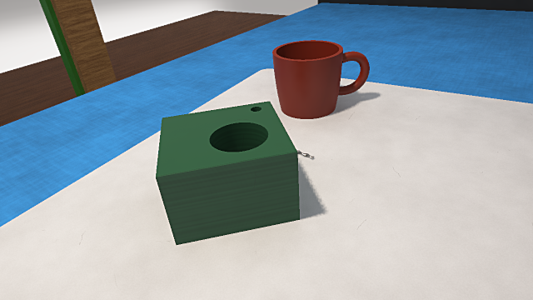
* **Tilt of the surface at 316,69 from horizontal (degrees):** 89
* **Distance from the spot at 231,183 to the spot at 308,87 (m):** 0.168
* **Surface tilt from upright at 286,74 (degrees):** 2
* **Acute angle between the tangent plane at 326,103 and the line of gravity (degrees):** 8
